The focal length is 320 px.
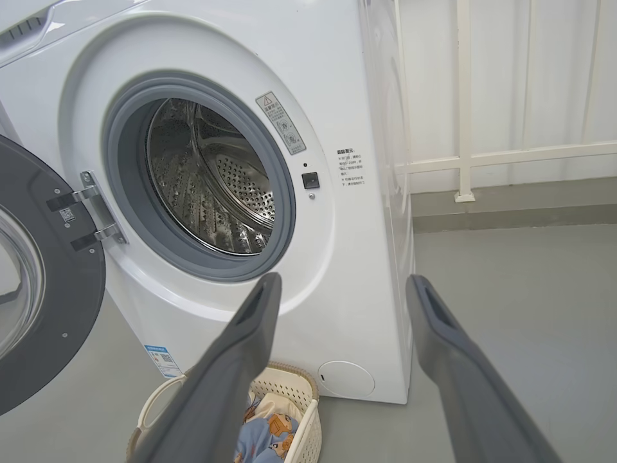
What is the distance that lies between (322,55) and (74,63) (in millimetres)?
356

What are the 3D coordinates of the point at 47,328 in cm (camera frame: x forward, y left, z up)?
(52.8, 42.4, -15.9)

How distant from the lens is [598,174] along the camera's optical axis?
103.1 centimetres

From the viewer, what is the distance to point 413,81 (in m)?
1.04

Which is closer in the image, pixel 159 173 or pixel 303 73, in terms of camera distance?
pixel 303 73

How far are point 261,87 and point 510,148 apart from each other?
1.00 metres

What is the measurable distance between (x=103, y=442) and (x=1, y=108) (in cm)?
65.6

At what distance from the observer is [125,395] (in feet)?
2.54

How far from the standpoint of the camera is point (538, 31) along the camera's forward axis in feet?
2.80

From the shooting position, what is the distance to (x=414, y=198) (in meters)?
1.23

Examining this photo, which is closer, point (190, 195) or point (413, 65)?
point (190, 195)

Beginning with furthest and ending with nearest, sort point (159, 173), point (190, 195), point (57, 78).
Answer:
point (190, 195) > point (159, 173) > point (57, 78)

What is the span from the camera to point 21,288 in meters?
0.49

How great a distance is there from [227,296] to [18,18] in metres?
0.51

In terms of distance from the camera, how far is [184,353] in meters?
0.69

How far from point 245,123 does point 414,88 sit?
0.85 meters

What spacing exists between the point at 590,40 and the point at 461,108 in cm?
39.1

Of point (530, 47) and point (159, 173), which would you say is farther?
point (530, 47)

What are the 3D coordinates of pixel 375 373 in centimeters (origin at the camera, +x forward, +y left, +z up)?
(53.9, -11.7, -25.0)

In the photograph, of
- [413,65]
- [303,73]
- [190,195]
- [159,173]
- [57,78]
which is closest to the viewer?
[303,73]

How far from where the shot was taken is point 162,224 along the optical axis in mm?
600

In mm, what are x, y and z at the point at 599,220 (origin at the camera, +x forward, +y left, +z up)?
(961, -976, 38)

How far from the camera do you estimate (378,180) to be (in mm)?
381
